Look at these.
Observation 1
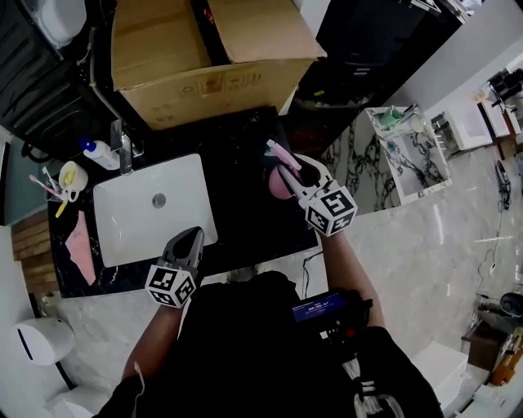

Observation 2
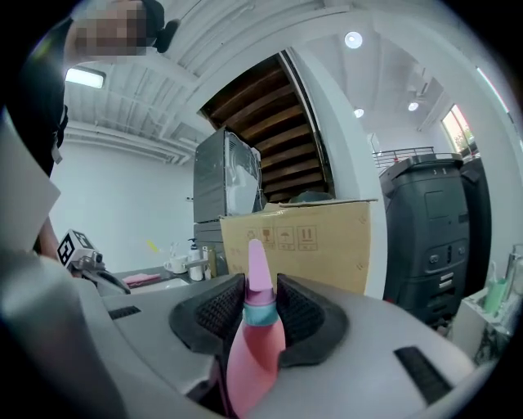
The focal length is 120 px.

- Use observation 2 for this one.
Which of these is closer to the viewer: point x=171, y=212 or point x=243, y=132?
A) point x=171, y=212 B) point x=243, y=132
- B)
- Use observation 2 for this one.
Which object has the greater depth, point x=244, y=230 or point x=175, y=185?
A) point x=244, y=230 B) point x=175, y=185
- B)
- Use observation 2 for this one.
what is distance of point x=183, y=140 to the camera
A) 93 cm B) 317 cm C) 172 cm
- C)
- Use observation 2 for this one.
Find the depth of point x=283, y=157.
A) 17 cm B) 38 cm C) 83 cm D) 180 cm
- D)
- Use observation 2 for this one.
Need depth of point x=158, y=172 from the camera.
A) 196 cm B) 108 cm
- A)
